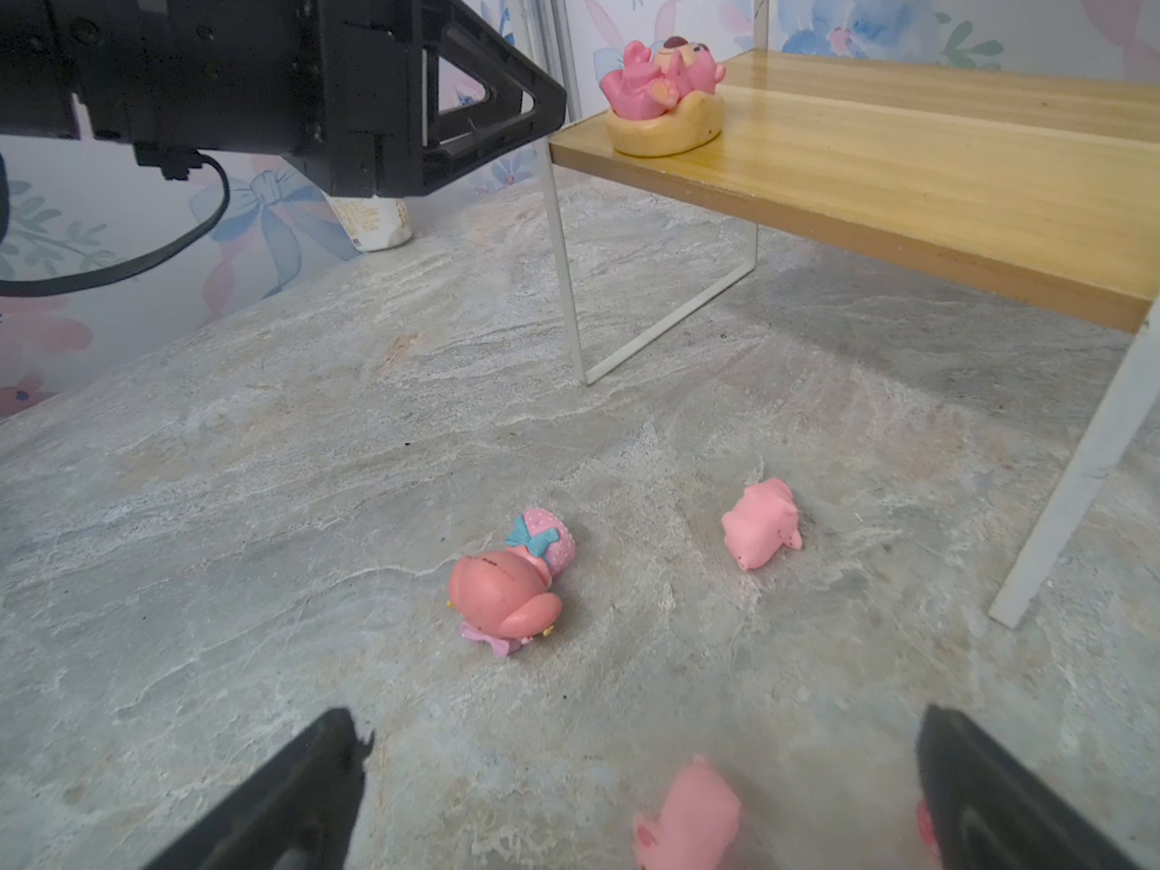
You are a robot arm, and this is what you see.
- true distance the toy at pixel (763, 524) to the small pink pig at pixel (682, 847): 0.134 m
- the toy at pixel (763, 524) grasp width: 0.039 m
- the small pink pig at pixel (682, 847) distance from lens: 0.193 m
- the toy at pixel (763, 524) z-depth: 0.287 m
